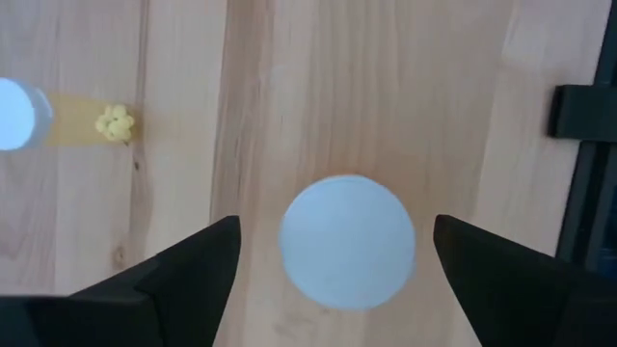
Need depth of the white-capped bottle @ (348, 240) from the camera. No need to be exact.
4 in
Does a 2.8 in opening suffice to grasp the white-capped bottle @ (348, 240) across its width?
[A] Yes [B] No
A
